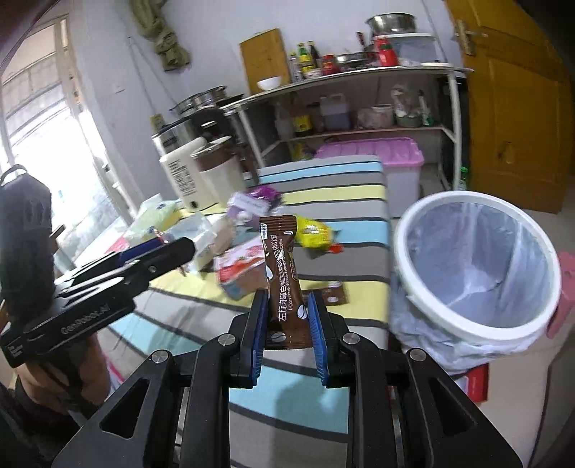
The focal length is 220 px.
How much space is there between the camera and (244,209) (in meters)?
0.290

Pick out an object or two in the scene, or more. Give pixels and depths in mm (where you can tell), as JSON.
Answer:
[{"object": "yellow wrapper", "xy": [314, 232], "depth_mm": 255}, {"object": "brown coffee sachet", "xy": [284, 274], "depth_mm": 127}, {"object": "bin", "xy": [478, 270]}]

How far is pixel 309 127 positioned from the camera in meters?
1.186

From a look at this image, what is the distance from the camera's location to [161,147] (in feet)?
1.373

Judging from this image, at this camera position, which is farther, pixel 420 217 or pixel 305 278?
pixel 420 217

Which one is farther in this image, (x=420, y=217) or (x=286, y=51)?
(x=286, y=51)

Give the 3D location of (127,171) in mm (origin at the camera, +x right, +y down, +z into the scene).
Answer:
(-1018, -456, 1103)

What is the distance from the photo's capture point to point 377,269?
221mm

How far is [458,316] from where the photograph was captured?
13.8 cm

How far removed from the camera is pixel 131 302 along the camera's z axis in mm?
93

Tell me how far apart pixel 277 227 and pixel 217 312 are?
0.156 meters

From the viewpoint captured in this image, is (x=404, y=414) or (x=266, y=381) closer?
(x=404, y=414)

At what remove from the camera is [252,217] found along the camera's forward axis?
29.7 cm

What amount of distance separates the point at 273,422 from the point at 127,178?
154.1cm

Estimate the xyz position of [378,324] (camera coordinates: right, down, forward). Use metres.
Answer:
(0.083, 0.073, 0.175)

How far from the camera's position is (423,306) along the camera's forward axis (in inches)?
6.55

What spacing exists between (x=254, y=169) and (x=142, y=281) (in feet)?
1.160

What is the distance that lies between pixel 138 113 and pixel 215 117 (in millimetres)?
1228
